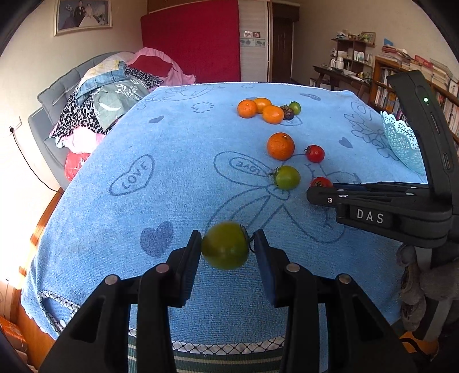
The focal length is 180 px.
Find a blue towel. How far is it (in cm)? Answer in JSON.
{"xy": [171, 200], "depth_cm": 18.5}
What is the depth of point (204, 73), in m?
2.632
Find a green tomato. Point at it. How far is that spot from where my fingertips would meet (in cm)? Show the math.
Where the fingertips would meet: at (227, 235), depth ≈ 13.1 cm
Green tomato: at (225, 245), depth ≈ 10.8 cm
Forward = object depth − fingertip depth = 10.8 − 13.1 = -2.3 cm
Right of the fingertips ≈ -0.1 cm
Down from the fingertips ≈ 0.0 cm
Straight-line distance = √(forward² + right² + down²) = √((-2.3)² + (-0.1)² + 0.0²) = 2.3 cm
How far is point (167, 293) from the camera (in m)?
0.063
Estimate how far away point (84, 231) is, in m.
0.151
